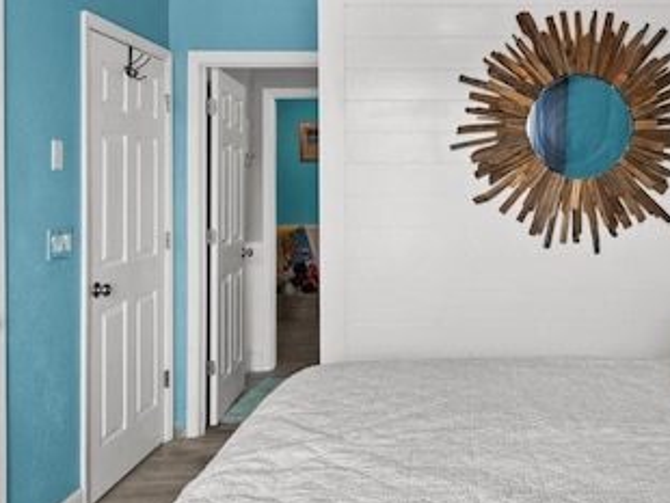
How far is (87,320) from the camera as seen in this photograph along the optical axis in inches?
133

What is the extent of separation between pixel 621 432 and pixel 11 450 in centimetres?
206

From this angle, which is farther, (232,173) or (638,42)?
(232,173)

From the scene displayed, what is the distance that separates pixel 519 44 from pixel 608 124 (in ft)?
1.50

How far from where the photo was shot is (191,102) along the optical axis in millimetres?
4237

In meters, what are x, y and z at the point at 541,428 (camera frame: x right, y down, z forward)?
(0.45, 0.38, 1.74)

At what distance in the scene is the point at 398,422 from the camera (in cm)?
184

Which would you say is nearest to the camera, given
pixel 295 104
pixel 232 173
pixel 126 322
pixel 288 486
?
pixel 288 486

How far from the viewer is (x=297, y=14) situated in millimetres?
4117

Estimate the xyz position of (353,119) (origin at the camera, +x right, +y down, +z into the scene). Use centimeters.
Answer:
(7, -50, 300)

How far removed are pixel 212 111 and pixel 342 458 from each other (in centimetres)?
307

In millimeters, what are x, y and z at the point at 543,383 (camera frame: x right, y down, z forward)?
(559, 350, 2118)

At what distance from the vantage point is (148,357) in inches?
161

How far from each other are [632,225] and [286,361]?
348 centimetres

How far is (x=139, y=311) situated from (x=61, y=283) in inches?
31.8

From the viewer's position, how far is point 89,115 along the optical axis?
10.8ft

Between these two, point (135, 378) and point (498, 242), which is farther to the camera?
point (135, 378)

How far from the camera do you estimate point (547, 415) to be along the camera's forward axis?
183 cm

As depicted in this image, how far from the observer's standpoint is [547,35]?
2.88 metres

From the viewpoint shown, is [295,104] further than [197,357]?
Yes

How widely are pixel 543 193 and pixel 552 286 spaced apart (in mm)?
356

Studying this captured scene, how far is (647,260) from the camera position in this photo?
2924 millimetres

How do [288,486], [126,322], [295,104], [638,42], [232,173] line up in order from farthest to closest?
[295,104], [232,173], [126,322], [638,42], [288,486]
